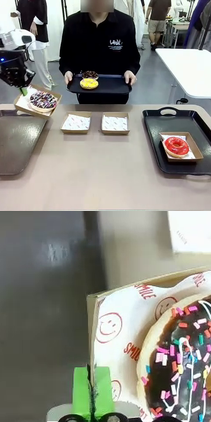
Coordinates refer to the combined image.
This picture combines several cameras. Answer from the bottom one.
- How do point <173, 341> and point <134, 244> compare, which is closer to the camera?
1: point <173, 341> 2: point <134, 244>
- 1: point <173, 341>
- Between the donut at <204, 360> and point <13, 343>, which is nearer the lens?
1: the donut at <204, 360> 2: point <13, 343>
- 1: the donut at <204, 360>
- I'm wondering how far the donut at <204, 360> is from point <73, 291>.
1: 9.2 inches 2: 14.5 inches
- 1: 9.2 inches
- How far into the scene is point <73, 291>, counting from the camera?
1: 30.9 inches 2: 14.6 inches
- 2: 14.6 inches
